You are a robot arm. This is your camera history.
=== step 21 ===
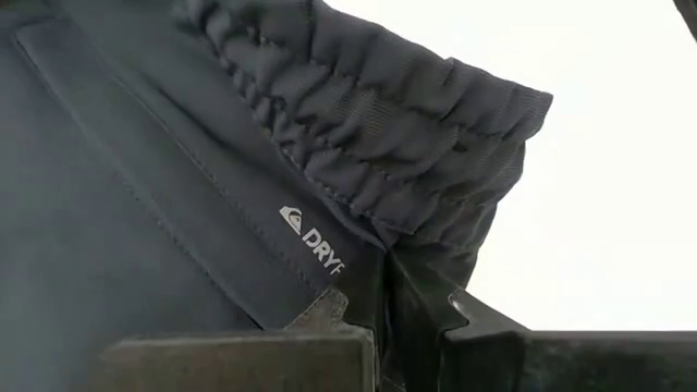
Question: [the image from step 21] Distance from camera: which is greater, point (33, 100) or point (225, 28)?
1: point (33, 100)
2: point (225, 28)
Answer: 1

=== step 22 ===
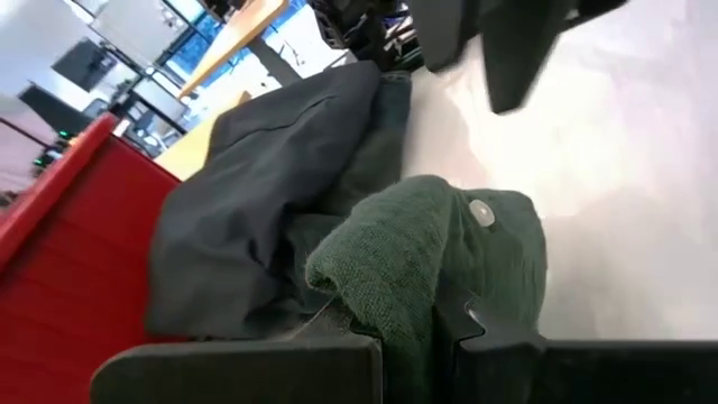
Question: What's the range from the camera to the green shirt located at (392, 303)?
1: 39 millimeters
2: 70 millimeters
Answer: 2

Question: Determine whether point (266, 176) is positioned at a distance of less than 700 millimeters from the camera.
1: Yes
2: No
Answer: 1

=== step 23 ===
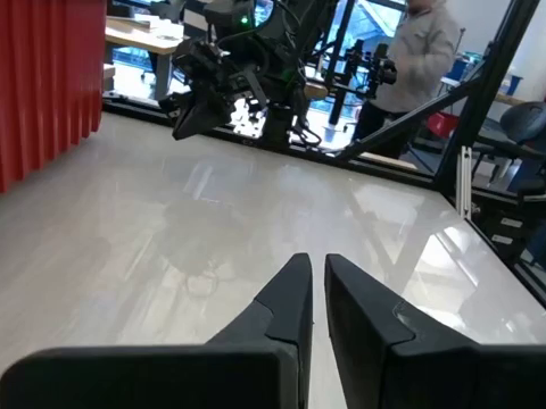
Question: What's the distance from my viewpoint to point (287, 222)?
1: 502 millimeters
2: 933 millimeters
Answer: 1

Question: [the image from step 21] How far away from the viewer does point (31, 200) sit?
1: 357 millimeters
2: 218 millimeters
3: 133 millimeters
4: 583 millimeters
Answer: 3

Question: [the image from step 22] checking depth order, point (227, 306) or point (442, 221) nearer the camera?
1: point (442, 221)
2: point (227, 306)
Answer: 1

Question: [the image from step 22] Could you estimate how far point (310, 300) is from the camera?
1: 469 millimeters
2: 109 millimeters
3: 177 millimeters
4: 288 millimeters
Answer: 4

